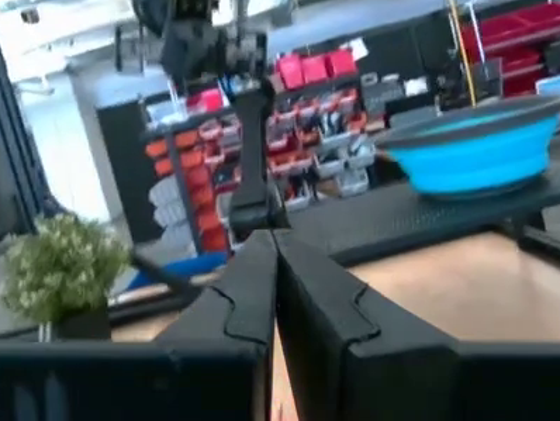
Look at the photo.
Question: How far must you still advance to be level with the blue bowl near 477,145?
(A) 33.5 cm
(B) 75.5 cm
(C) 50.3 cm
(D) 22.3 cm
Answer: (A) 33.5 cm

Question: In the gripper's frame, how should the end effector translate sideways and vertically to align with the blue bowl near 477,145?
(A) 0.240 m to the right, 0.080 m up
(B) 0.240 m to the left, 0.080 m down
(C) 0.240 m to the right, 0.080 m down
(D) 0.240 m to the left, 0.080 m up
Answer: (C) 0.240 m to the right, 0.080 m down

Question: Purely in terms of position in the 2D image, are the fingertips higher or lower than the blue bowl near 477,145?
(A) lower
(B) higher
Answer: (A) lower

